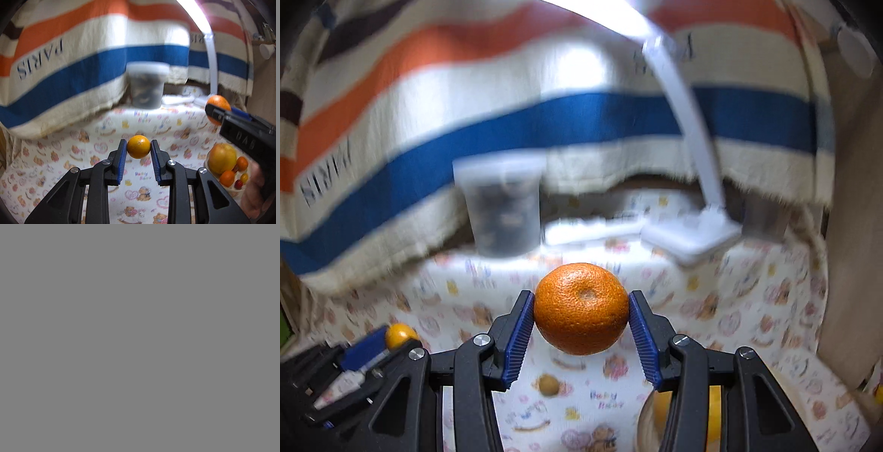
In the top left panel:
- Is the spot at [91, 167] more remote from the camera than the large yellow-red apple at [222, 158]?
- Yes
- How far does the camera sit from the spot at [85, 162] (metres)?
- 0.238 metres
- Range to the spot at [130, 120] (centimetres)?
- 23.1 centimetres
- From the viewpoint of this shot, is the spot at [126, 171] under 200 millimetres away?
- No
